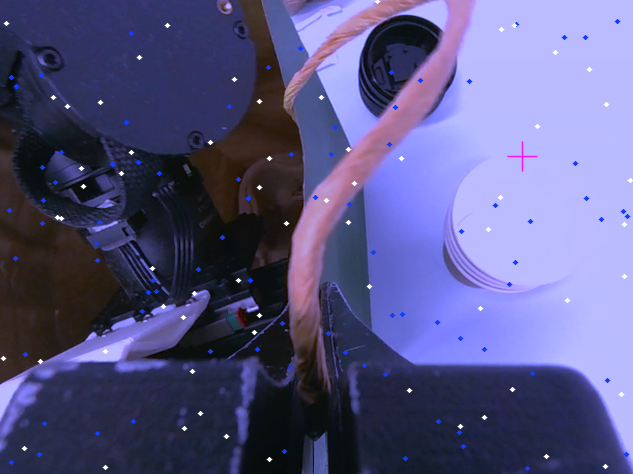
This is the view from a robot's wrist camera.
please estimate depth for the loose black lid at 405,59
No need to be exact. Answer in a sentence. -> The distance between the lens and the loose black lid at 405,59 is 40 cm.
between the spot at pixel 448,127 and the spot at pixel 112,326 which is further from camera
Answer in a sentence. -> Measured from the camera, the farther of the spot at pixel 448,127 and the spot at pixel 112,326 is the spot at pixel 448,127.
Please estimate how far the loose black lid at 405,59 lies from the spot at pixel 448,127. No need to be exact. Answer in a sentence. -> The distance of the loose black lid at 405,59 from the spot at pixel 448,127 is about 8 cm.
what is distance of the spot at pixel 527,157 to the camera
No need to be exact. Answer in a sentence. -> The distance between the lens and the spot at pixel 527,157 is 27 cm.
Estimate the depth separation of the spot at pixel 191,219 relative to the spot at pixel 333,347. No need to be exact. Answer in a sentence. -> From the camera, the spot at pixel 191,219 is more distant than the spot at pixel 333,347 by 9 cm.
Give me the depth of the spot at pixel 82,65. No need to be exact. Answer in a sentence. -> The camera sees the spot at pixel 82,65 at a depth of 10 cm.
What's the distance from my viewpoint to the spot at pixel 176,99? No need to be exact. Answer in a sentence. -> The spot at pixel 176,99 lies at roughly 11 cm from the camera.
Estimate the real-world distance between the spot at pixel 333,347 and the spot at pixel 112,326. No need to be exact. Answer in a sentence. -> The real-world distance between the spot at pixel 333,347 and the spot at pixel 112,326 is approximately 13 cm.
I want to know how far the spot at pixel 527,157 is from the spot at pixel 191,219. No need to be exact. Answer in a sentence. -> The distance separating the spot at pixel 527,157 and the spot at pixel 191,219 is roughly 22 cm.
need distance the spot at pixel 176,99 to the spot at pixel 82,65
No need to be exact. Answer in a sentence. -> The spot at pixel 176,99 and the spot at pixel 82,65 are 2 cm apart.
